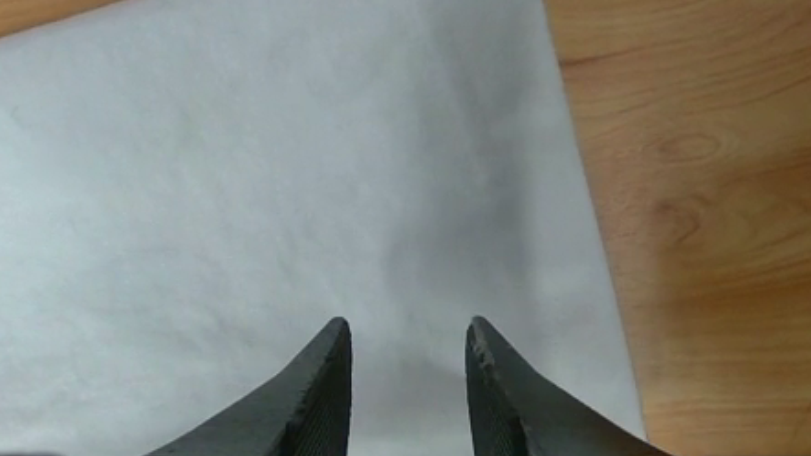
Tell me the sideways distance I'd have to cover to line up with the white fabric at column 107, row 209. No need to be exact. Reply in plain English.
The left/right displacement of the white fabric relative to the tool tip is 0.08 m to the left.
The white fabric: still ahead of the fingertips after they advance 0.02 m in the direction they face? Return a boolean.
true
